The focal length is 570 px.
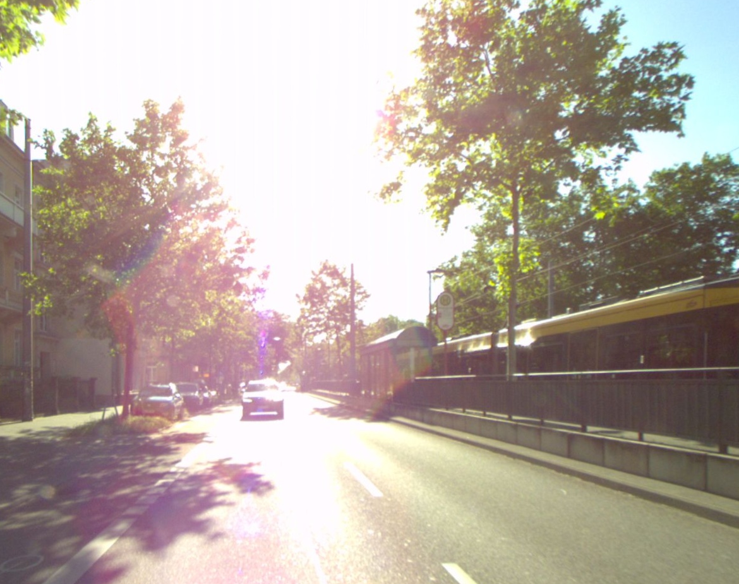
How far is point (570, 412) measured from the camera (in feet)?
34.0

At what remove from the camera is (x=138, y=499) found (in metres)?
7.83

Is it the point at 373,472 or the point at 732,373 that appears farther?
the point at 732,373

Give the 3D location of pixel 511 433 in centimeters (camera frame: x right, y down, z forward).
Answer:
(276, 293, 1217)

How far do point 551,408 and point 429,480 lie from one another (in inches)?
108

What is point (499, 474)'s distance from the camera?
1027 cm

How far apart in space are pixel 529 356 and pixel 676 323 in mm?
7045

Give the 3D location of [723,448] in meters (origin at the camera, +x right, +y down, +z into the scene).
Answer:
(3.83, 1.80, 7.06)

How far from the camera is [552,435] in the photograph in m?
11.5

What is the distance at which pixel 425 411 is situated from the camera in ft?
64.7

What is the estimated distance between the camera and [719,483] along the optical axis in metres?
6.89

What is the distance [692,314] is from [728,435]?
711cm

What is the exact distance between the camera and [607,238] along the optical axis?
48242 millimetres

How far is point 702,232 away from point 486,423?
34680 millimetres

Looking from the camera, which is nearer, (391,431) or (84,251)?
(84,251)

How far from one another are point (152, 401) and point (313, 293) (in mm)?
23123

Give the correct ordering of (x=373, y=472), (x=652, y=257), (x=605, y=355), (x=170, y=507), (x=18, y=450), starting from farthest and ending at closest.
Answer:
(x=652, y=257) → (x=605, y=355) → (x=18, y=450) → (x=373, y=472) → (x=170, y=507)

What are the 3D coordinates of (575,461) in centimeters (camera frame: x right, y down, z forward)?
(323, 279, 978)

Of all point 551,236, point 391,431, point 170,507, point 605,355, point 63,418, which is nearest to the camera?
point 170,507

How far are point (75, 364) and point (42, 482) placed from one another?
1096 inches

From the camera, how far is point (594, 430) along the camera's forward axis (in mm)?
9619

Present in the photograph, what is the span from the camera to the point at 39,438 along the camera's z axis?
1503 cm

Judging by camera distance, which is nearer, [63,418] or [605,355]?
[605,355]
